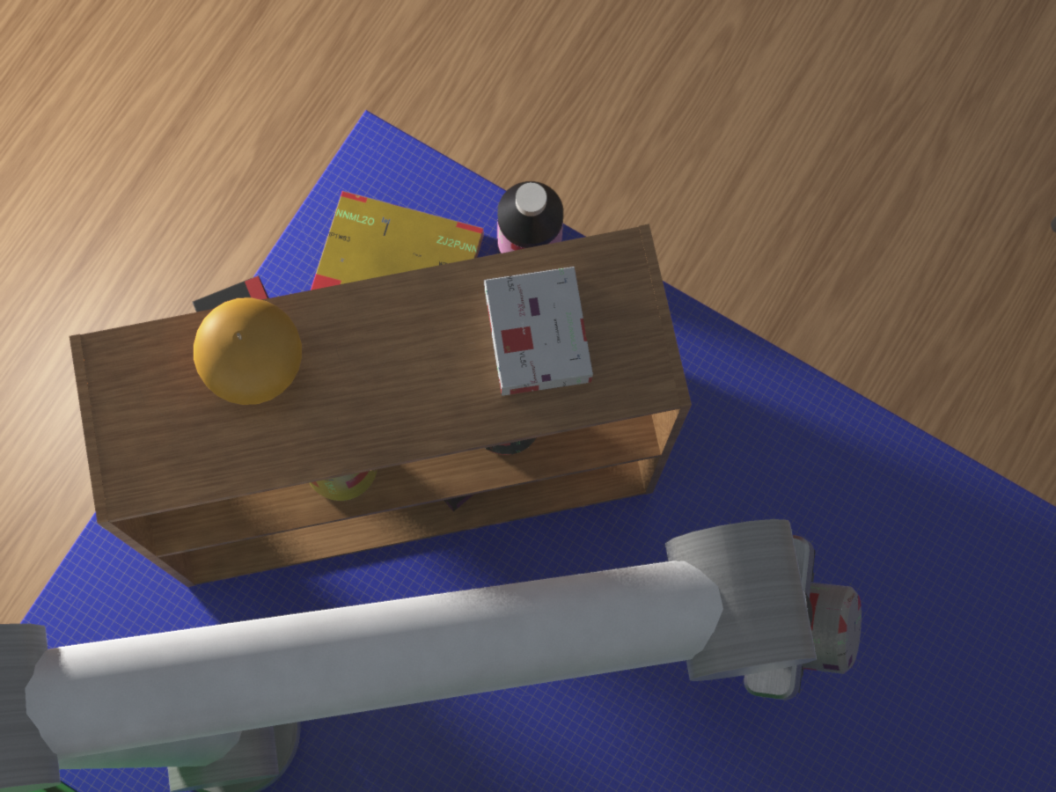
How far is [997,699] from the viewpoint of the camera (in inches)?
68.35

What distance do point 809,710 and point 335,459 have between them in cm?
61.2

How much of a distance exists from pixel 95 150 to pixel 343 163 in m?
0.927

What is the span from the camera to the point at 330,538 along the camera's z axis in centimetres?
175.9

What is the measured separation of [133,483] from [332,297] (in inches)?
8.55

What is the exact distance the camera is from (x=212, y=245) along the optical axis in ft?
8.601

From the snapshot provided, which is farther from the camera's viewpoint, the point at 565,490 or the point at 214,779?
the point at 565,490

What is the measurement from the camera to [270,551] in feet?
5.758

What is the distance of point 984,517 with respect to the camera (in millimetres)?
1779

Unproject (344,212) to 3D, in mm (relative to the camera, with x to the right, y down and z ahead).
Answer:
(-192, -192, 1826)

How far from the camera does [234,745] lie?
1.579 metres

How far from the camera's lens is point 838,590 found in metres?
1.556

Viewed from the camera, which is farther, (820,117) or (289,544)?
(820,117)

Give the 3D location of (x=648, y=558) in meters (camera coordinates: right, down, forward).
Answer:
(0.122, 0.165, 1.766)

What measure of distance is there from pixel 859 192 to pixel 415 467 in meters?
1.286

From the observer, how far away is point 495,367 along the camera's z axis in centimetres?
140.6

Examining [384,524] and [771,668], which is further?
[384,524]
